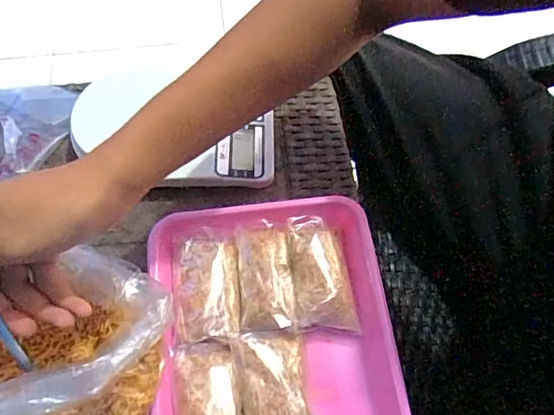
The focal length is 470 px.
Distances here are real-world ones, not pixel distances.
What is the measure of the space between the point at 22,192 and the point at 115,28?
1237 mm

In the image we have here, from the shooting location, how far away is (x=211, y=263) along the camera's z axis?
37.1cm

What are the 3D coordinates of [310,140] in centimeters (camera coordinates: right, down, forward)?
(3.4, -6.4, 46.1)

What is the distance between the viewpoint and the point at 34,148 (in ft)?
1.495

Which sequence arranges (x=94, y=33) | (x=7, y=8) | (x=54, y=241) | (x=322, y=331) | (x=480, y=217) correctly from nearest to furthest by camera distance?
(x=54, y=241)
(x=322, y=331)
(x=480, y=217)
(x=7, y=8)
(x=94, y=33)

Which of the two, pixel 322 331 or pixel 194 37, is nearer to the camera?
pixel 322 331

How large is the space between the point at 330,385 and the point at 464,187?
0.303 m

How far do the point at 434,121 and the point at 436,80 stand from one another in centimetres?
4.5

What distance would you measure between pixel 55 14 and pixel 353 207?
1189 millimetres

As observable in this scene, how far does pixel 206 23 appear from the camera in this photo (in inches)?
57.42

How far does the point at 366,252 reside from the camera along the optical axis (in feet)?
1.259

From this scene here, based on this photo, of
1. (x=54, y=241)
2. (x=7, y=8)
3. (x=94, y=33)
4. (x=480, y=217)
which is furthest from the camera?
(x=94, y=33)

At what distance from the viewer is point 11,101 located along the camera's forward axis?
47.6 cm

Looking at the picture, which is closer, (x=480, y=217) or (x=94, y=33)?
(x=480, y=217)

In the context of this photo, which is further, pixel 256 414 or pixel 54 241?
pixel 256 414

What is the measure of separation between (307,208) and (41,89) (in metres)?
0.296

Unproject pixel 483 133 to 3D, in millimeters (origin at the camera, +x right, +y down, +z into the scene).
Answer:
(235, -83, 535)

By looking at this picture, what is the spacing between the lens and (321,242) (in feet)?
1.227

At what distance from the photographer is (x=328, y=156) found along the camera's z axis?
45.3 cm

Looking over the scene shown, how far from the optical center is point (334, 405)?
0.345m

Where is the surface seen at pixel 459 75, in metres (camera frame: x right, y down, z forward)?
(0.203, -0.146, 0.529)

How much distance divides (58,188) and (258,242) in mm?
162

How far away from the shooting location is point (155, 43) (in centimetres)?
144.3
